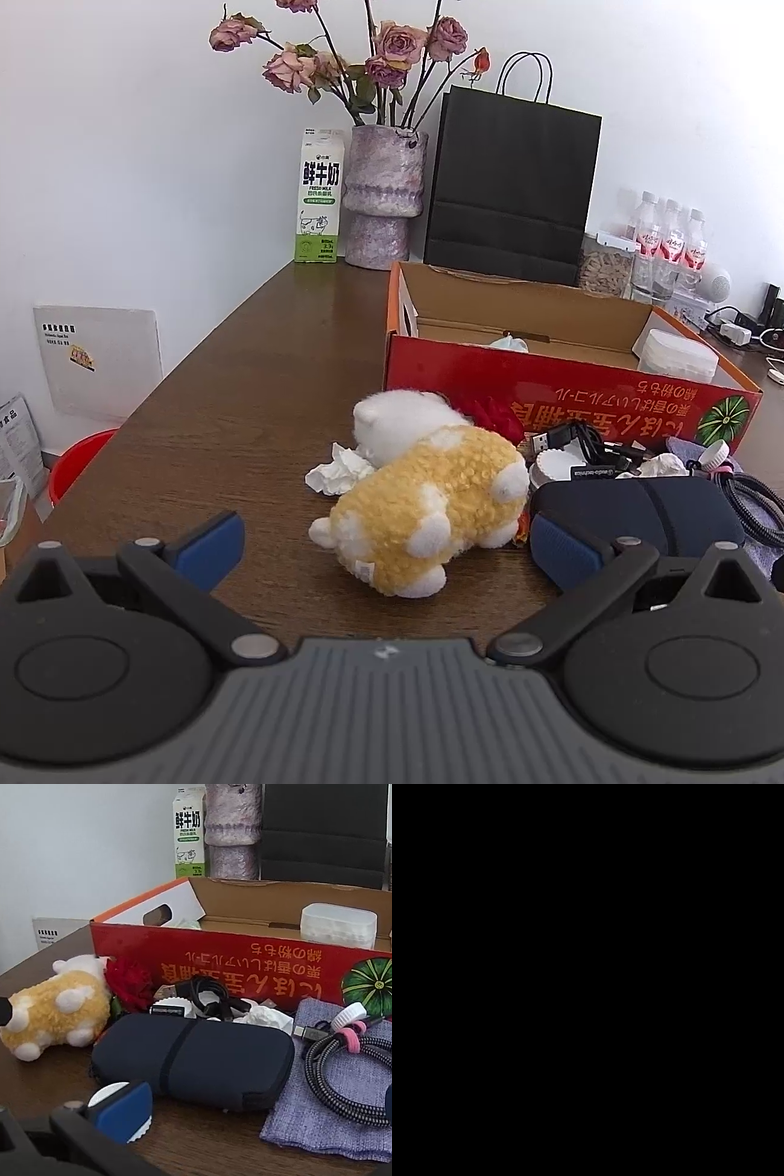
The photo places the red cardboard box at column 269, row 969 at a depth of 30 cm.
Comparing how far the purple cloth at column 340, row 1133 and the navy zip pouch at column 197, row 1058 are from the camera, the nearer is the purple cloth.
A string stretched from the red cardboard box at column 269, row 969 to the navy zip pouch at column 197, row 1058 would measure 11 cm.
